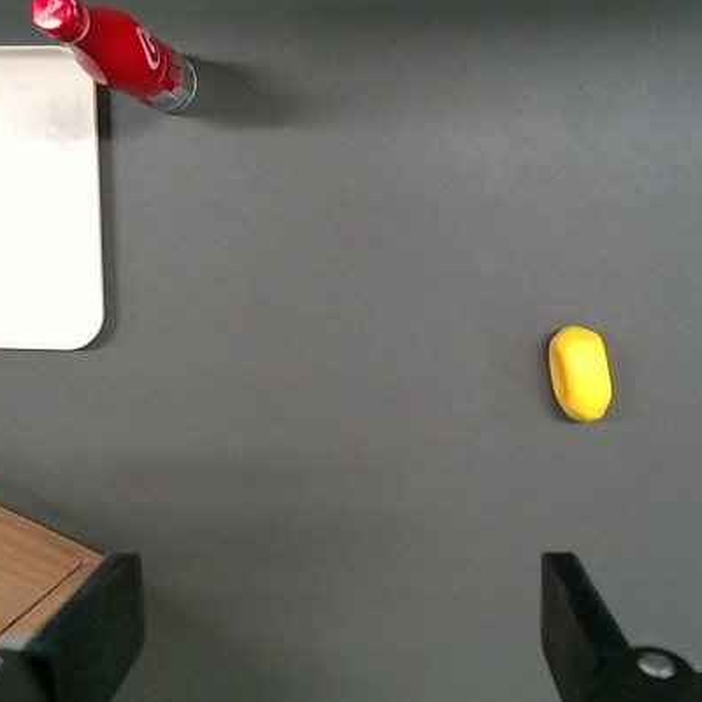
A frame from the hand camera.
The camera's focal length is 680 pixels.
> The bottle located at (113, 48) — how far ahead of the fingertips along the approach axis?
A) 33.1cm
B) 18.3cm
A
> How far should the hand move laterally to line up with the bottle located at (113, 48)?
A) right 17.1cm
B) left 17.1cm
B
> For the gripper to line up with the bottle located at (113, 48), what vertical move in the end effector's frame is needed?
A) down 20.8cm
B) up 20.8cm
B
